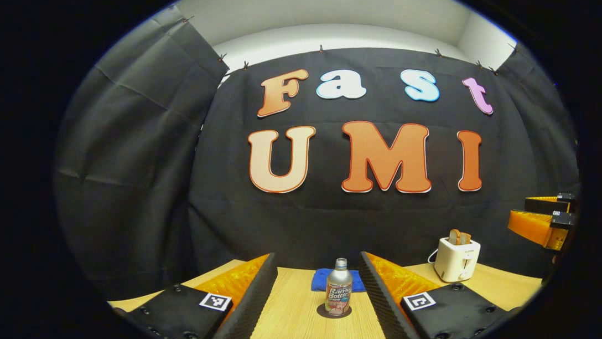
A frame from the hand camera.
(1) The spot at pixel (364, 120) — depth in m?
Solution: It's about 0.685m away.
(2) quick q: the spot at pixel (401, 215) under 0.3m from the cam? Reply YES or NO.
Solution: NO
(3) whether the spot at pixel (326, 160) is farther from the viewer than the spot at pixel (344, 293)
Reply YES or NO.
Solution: YES
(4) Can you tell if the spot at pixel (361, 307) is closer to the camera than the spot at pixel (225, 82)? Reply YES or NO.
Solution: YES
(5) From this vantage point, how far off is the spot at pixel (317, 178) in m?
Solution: The camera is 0.673m from the spot at pixel (317, 178).
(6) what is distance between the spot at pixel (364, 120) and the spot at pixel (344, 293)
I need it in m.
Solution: Looks like 0.697m.
